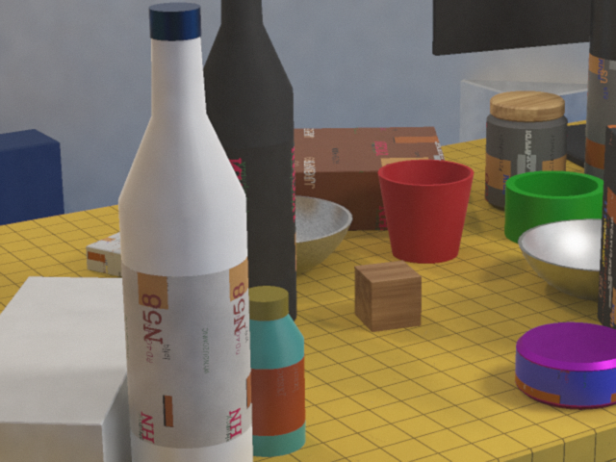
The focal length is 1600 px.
1. Camera-to-cube at pixel x=388, y=295 range? Report lengths in m.
approximately 1.24 metres
2. From the camera's point of view, which is nearer: the point at x=105, y=381 or the cup at pixel x=425, y=208?
the point at x=105, y=381
3. What's the z-distance of the jar at pixel x=523, y=139 from the camera? Report lengths in m.
approximately 1.51 metres
4. Using depth, how far is the cube at pixel x=388, y=295 from the jar at pixel x=523, y=139? Report lengths in m.
approximately 0.33 metres
5. Find the real distance, not the image one, between the point at x=304, y=159 and the cup at pixel x=425, y=208. Report lengths in m.
approximately 0.18 metres
